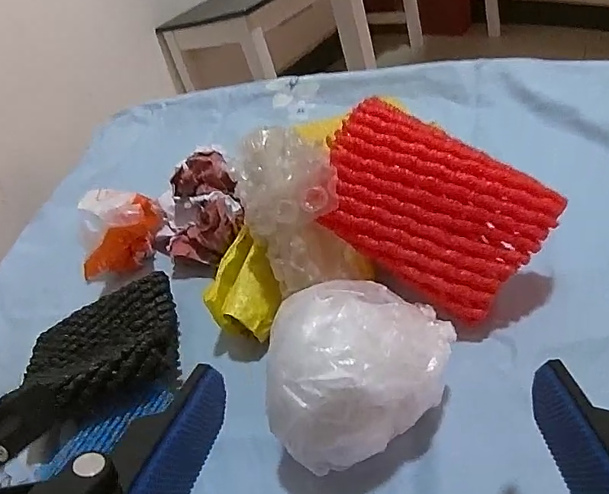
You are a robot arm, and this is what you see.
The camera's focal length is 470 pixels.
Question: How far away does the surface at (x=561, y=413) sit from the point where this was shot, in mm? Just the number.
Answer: 88

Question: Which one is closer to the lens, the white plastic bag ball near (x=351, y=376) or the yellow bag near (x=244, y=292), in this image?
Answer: white plastic bag ball

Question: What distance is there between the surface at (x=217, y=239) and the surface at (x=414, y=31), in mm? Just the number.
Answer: 1618

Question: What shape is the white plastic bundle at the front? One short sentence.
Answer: It is a roughly round, lumpy ball.

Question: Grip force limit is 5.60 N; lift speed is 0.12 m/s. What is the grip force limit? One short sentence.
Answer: The grip force limit is 5.60 N.

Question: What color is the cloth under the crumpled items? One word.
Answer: Blue

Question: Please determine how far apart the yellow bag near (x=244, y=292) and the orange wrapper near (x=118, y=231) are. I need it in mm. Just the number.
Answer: 101

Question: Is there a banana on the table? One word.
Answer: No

